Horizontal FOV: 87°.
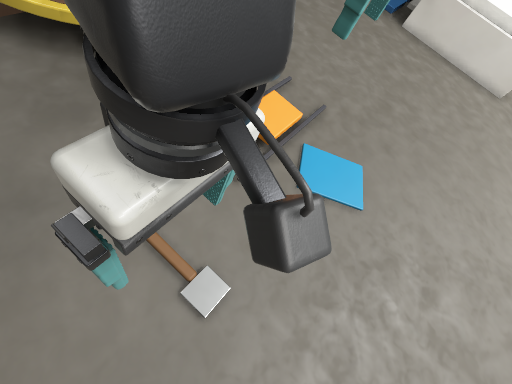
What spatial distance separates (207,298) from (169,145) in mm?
327

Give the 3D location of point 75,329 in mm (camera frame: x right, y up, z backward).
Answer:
(-221, -168, -331)

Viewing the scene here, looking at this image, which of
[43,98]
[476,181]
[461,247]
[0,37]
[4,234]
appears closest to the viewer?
[4,234]

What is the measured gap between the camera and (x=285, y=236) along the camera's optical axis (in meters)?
0.09

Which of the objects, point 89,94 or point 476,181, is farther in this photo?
point 476,181

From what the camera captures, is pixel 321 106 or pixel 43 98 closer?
pixel 43 98

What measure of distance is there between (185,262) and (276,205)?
13.45 inches

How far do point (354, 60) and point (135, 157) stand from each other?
920 millimetres

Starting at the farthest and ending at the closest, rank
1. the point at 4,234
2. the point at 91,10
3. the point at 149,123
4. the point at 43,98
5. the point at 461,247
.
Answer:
the point at 461,247, the point at 43,98, the point at 4,234, the point at 149,123, the point at 91,10

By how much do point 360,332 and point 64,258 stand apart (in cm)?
45.4

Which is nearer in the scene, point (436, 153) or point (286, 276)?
point (286, 276)

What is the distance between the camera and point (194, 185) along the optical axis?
15.3 cm

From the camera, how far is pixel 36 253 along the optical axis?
0.36 meters

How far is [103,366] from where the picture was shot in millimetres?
322

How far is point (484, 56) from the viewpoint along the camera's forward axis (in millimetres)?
1014

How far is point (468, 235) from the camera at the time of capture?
2.055 feet

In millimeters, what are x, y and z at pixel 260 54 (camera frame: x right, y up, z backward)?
(2, 48, -94)

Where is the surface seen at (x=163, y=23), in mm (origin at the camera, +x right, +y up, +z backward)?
(-23, 43, -68)

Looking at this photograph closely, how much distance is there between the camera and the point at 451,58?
107.6 centimetres

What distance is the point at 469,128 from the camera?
2.864 ft

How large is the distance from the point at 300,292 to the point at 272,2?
16.66 inches

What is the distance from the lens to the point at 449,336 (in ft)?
1.58

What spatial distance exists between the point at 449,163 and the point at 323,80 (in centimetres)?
41.5
